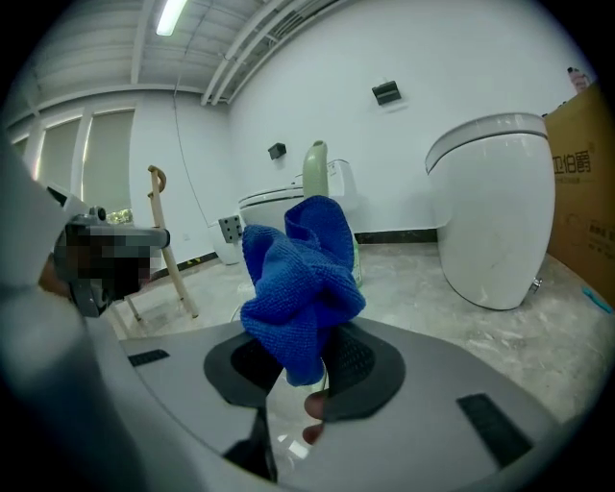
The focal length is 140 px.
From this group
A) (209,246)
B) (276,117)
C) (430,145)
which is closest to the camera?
(430,145)

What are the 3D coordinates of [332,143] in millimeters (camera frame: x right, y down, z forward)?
(197, -822, 1046)

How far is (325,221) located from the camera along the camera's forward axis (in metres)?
0.110

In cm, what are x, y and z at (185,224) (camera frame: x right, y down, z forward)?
(-164.2, -25.9, 159.3)

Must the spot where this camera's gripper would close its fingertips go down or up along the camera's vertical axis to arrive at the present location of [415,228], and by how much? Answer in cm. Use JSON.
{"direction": "up", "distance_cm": 16.0}

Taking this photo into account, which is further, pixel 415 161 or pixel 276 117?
pixel 276 117

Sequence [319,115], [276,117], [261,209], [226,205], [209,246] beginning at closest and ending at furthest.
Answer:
[261,209]
[319,115]
[276,117]
[209,246]
[226,205]

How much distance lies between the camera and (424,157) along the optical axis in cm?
69.8

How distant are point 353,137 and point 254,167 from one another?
1355 millimetres

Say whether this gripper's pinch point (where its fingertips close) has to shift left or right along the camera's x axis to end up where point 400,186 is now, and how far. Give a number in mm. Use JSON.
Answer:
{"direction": "right", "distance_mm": 626}

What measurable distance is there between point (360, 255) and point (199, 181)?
228.7cm

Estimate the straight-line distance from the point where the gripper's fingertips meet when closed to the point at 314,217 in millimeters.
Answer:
74

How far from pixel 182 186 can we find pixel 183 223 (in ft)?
1.670

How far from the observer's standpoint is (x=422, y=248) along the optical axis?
76.7 centimetres

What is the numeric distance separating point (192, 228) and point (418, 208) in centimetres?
245.7

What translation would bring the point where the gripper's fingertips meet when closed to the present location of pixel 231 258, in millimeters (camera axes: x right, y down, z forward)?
(-752, 86, 1209)

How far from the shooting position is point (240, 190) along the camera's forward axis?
209.3cm

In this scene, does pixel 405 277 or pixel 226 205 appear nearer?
pixel 405 277

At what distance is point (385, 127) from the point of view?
772mm

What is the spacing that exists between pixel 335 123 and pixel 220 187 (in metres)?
1.843

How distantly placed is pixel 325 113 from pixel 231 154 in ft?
5.920

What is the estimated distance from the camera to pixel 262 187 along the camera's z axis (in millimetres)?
1742

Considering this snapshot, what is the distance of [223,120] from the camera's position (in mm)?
1833

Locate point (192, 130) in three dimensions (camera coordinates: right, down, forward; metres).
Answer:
(-1.768, -1.731, 1.510)

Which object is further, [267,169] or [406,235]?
[267,169]

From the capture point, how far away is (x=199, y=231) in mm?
1733

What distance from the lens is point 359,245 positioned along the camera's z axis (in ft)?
3.727
